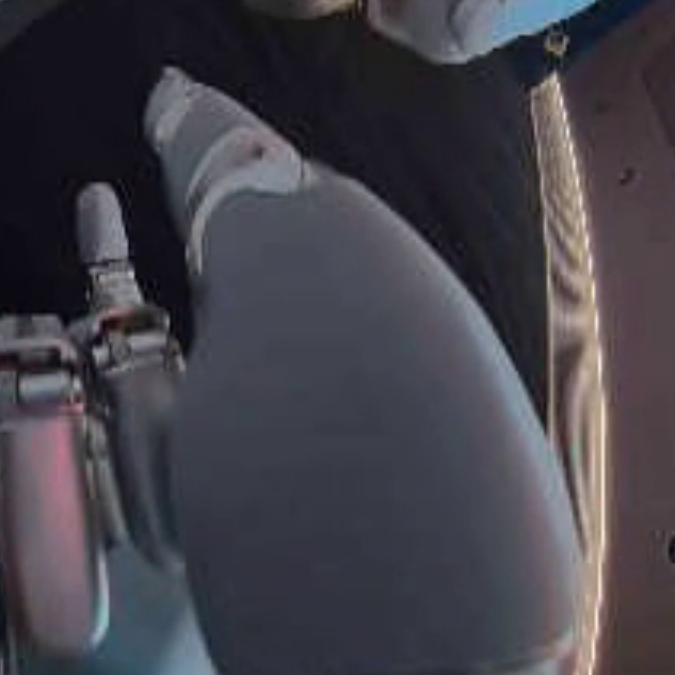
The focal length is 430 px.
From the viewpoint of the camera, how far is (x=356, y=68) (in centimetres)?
119.0

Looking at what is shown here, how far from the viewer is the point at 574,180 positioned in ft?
6.502

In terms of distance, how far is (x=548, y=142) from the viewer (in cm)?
220.8

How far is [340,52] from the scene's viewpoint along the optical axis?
1153 mm

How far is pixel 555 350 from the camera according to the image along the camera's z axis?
5.468 ft

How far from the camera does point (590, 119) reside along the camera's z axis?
2.071m

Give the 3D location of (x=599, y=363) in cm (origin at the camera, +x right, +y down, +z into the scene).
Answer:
(100.4, 9.7, 153.2)

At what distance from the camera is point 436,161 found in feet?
4.560

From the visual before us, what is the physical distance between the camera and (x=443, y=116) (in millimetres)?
1510

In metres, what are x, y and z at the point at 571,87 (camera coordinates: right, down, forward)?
(1.453, -1.113, 2.267)

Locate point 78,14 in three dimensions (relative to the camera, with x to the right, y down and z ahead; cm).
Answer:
(-22.8, -24.0, 29.8)

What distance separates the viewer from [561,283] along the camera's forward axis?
5.876ft
